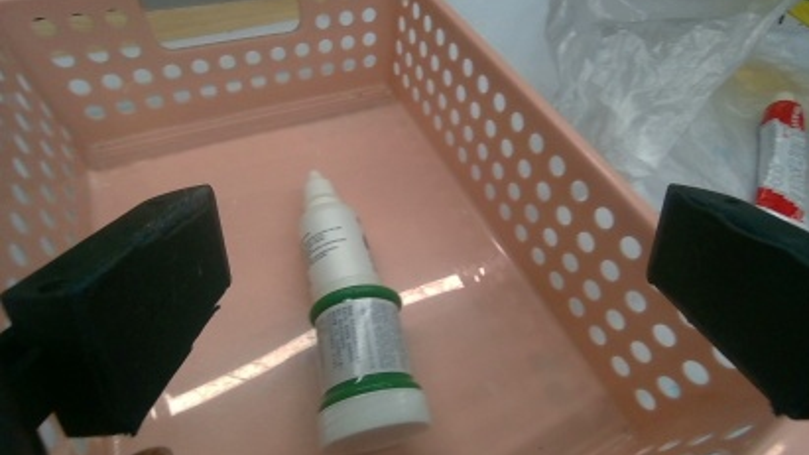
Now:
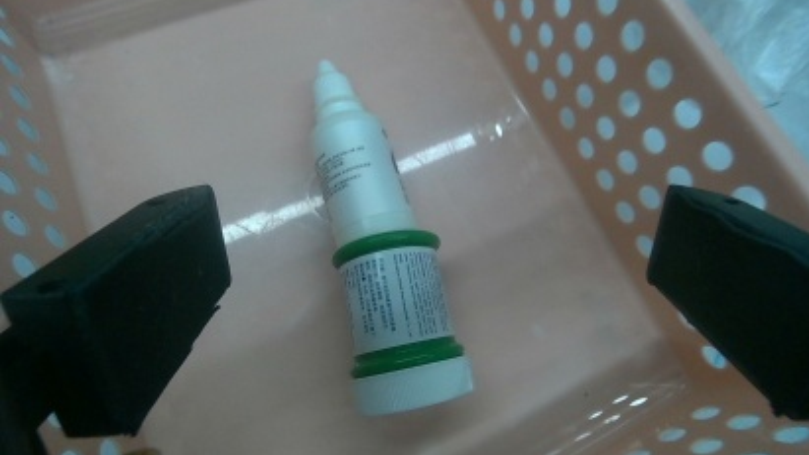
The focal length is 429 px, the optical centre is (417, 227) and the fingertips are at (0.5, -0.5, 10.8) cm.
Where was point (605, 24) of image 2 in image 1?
[537, 159]
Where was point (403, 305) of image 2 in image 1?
[368, 343]
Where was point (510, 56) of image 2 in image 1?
[473, 188]
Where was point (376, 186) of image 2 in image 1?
[350, 254]
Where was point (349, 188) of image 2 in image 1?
[327, 256]
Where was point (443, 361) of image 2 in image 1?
[401, 389]
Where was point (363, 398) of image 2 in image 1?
[327, 426]
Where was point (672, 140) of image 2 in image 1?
[598, 239]
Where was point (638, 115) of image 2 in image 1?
[571, 223]
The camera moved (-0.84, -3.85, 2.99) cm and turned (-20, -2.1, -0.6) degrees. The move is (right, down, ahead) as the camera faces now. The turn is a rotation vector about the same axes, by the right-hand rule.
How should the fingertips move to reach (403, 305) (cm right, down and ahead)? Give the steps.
Match in image 1: (368, 343)
Lens distortion: small
With the camera's turn undone = (368, 343) rotated by (20, 2.1, 0.6) degrees = (385, 190)
Shift in y = 190 − 305 = -115 px
Pixels from centre = 190 − 227 = -37 px
Depth = (focal length × move down − pixels from centre × move ahead) ÷ shift = (429 × (-3.85) − (-37) × 2.99) ÷ (-115) = (-1651.65 − (-110.63)) ÷ (-115) = -1541.02 ÷ (-115) = 13.4 cm
Right of the camera = (x − centre x) × depth ÷ focal length = (403 − 417) × 13.4 ÷ 429 = -0.4 cm
Down from the camera = (y − centre y) × depth ÷ focal length = (305 − 227) × 13.4 ÷ 429 = 2.4 cm
From the fingertips = (right, down, depth) − fingertips = (-0.4, 2.4, 13.4) − (0.5, -0.5, 10.8) = (-0.9, 2.9, 2.6) cm
Between the fingers? no
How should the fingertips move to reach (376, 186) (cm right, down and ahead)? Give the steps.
Match in image 1: (350, 254)
Lens distortion: small
With the camera's turn undone = (350, 254) rotated by (20, 2.1, 0.6) degrees = (364, 100)
Shift in y = 100 − 186 = -86 px
Pixels from centre = 100 − 227 = -127 px
Depth = (focal length × move down − pixels from centre × move ahead) ÷ shift = (429 × (-3.85) − (-127) × 2.99) ÷ (-86) = (-1651.65 − (-379.73)) ÷ (-86) = -1271.92 ÷ (-86) = 14.8 cm
Right of the camera = (x − centre x) × depth ÷ focal length = (376 − 417) × 14.8 ÷ 429 = -1.4 cm
Down from the camera = (y − centre y) × depth ÷ focal length = (186 − 227) × 14.8 ÷ 429 = -1.4 cm
From the fingertips = (right, down, depth) − fingertips = (-1.4, -1.4, 14.8) − (0.5, -0.5, 10.8) = (-1.9, -0.9, 4.0) cm
Between the fingers? no
